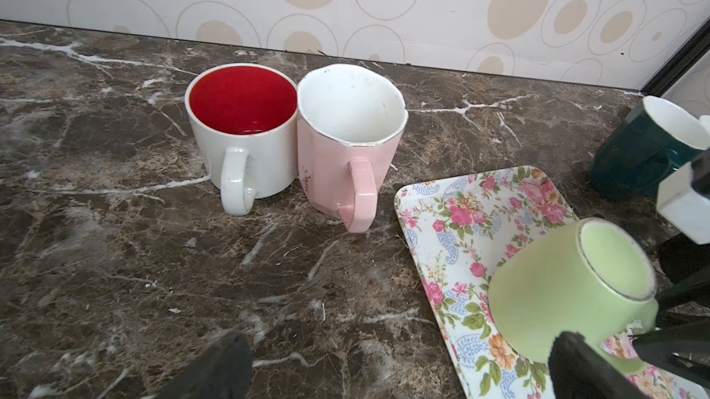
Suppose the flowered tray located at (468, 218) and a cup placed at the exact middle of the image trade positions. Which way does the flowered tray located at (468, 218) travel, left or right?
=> Left
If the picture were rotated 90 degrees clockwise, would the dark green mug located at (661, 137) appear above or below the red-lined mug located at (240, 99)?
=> Below
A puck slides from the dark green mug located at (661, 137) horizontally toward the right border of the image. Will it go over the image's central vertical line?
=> No
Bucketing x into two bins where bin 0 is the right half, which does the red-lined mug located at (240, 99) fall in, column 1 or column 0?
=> Column 1
